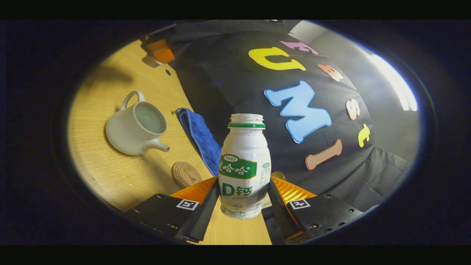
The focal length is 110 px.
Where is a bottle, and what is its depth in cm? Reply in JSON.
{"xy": [245, 159], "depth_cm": 10.2}
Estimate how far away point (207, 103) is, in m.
0.497
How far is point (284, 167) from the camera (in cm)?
53.4
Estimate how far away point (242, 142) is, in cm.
10.4
